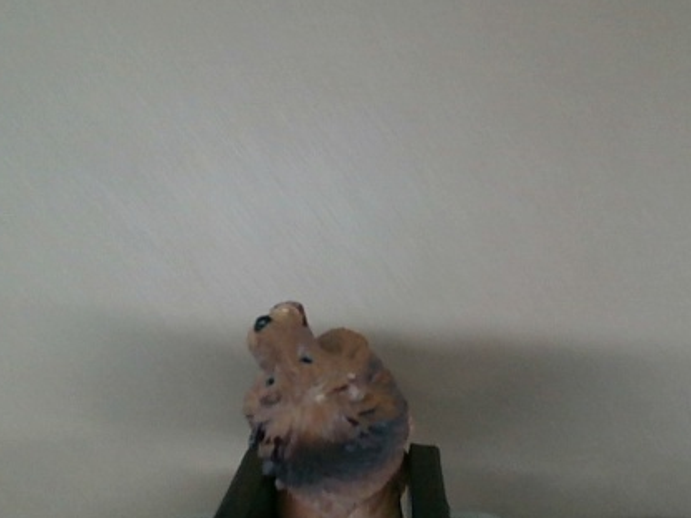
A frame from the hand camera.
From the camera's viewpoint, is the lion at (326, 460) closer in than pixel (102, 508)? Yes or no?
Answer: yes
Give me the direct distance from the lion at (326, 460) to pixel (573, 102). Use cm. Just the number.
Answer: 14.0
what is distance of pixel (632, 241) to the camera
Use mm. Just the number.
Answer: 202
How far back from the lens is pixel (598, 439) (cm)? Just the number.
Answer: 20.1
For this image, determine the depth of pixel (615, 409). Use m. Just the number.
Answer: 0.201
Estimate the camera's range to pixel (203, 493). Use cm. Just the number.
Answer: 20.2
